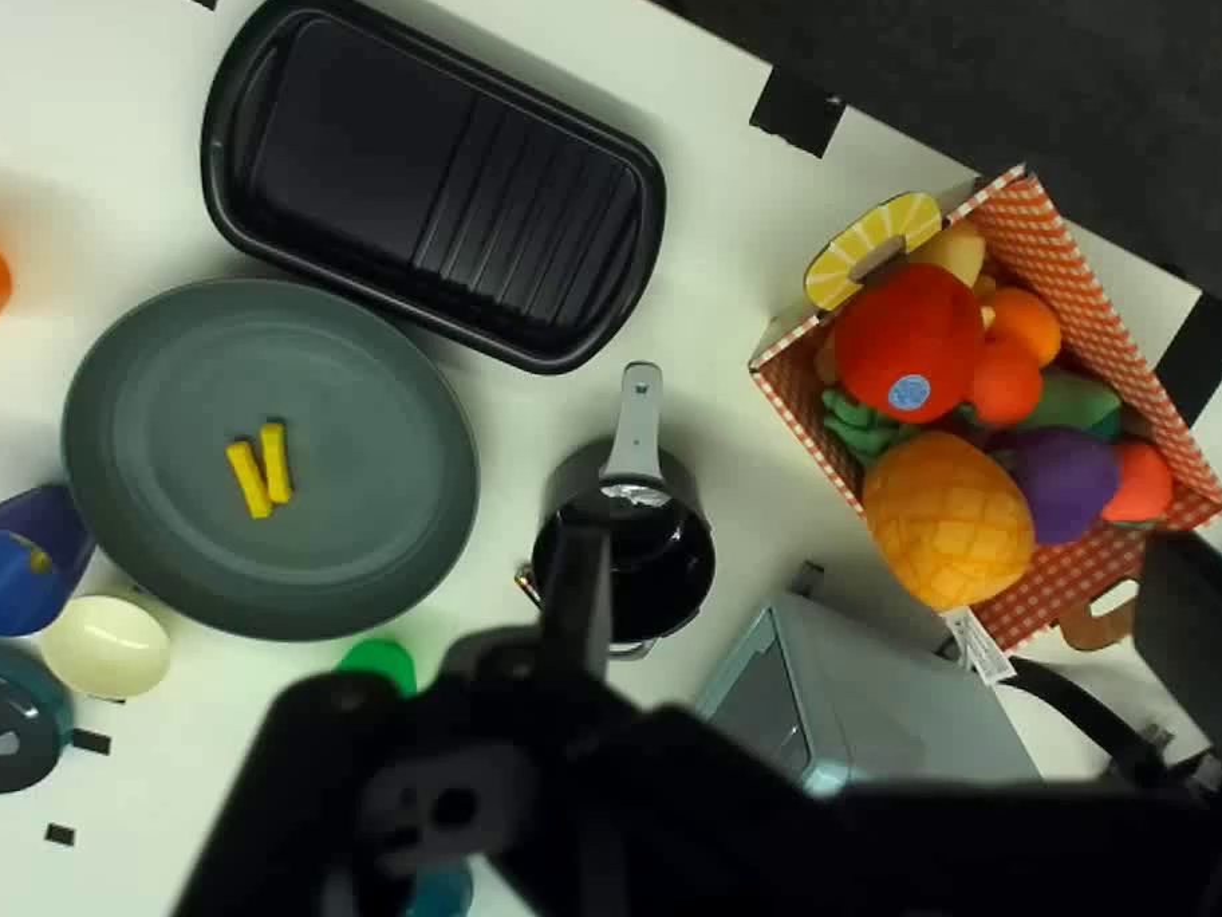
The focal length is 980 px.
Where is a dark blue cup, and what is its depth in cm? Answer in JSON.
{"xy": [4, 577], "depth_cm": 58.4}
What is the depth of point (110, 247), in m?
0.582
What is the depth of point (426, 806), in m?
0.113
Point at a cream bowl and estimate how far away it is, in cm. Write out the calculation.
Position in the image: (106, 646)
Edge pixels: (39, 647), (170, 647)
Span in pixels = 170 - 39 = 131 px
Actual span ≈ 8.3 cm
Distance = focal length × actual span / span in pixels = 980 × 8.3 / 131 = 62.1 cm
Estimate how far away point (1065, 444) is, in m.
0.563
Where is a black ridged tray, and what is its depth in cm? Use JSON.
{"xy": [433, 180], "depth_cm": 57.2}
